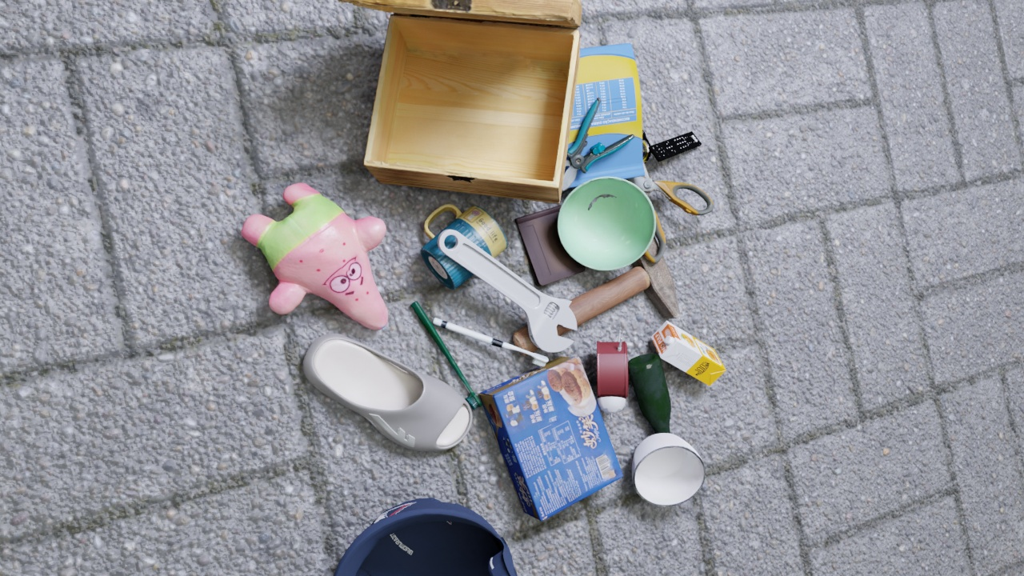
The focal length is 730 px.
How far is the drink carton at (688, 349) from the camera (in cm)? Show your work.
Edges: (653, 333), (722, 375)
Real size across the line of sight ≈ 13.3 cm
Apparent size = sqrt((722 - 653)^2 + (375 - 333)^2) = 81 px
Depth = focal length * real size / apparent size = 730 * 13.3 / 81 = 119.9 cm
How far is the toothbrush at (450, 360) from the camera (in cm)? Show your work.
Edges: (412, 303), (478, 408)
Real size across the line of sight ≈ 18.6 cm
Apparent size = sqrt((478 - 412)^2 + (408 - 303)^2) = 124 px
Depth = focal length * real size / apparent size = 730 * 18.6 / 124 = 109.5 cm
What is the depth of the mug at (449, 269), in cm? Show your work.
Edges: (427, 266), (489, 215)
Real size across the line of sight ≈ 12.1 cm
Apparent size = sqrt((489 - 427)^2 + (266 - 215)^2) = 80 px
Depth = focal length * real size / apparent size = 730 * 12.1 / 80 = 110.4 cm
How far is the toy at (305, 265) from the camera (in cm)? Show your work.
Edges: (240, 231), (386, 231)
Real size across the line of sight ≈ 20.3 cm
Apparent size = 386 - 240 = 146 px
Depth = focal length * real size / apparent size = 730 * 20.3 / 146 = 101.5 cm
